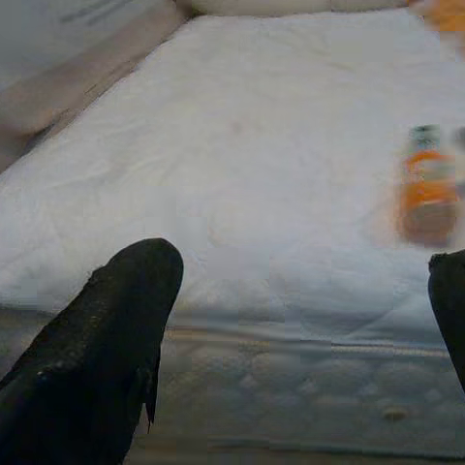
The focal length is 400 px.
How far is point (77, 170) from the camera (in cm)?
52.4
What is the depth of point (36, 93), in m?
0.630
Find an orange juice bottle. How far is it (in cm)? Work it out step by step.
Pixel: (429, 201)
Edge pixels: (401, 184), (454, 184)
Span in pixels = 454 - 401 = 53 px
Actual span ≈ 5.3 cm
Depth = focal length × actual span / span in pixels = 400 × 5.3 / 53 = 40.0 cm
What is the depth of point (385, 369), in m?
0.411
